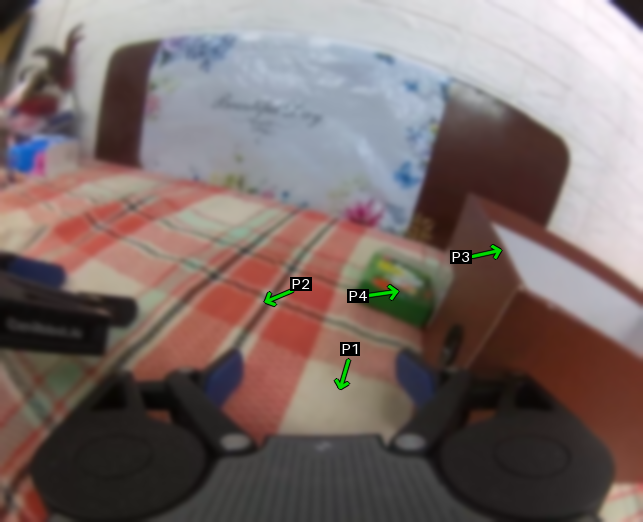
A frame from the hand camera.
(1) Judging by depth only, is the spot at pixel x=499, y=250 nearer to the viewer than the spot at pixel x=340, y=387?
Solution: Yep.
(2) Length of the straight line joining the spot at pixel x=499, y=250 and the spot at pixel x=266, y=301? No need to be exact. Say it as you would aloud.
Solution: One hundred fifty-three millimetres.
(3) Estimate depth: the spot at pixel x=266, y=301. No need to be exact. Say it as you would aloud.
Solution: Two hundred five millimetres.
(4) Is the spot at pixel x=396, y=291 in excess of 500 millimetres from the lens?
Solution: Nope.
